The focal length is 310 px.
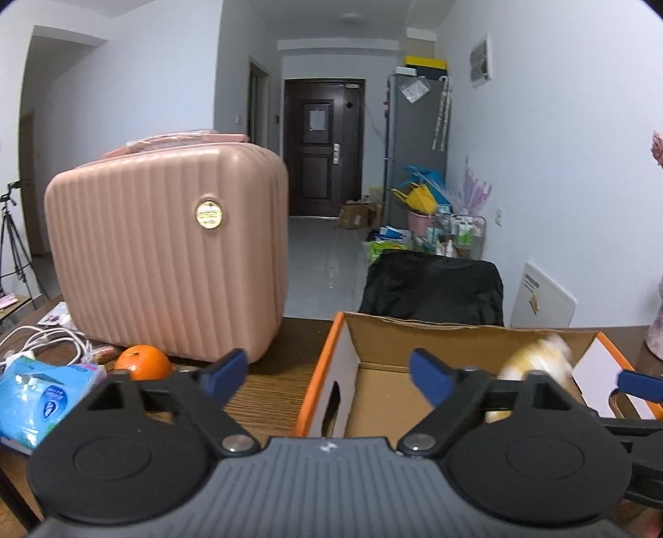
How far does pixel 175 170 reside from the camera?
23.6cm

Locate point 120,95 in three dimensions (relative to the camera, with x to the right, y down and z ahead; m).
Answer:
(-1.952, -1.698, 2.021)

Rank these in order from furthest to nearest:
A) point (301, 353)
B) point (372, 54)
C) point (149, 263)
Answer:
1. point (372, 54)
2. point (301, 353)
3. point (149, 263)

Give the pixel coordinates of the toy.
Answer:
(535, 364)

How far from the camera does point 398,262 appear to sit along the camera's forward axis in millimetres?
1073

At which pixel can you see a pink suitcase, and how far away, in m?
(166, 257), 0.268 m

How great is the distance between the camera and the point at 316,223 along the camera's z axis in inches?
170.86

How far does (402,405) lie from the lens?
0.284 meters

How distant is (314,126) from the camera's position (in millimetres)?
4100

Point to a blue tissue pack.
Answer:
(37, 397)

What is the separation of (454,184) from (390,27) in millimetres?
2326

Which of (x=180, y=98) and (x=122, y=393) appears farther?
(x=180, y=98)

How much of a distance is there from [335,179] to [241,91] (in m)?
2.066

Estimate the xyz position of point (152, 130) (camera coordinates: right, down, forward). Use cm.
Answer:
(-155.5, -128.7, 216.5)

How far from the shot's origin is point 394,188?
8.297 ft

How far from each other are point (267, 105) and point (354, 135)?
1359mm

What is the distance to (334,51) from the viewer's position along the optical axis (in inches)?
139.63

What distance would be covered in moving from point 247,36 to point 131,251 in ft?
10.842

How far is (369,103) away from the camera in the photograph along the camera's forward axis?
3895mm

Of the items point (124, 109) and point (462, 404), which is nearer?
point (462, 404)
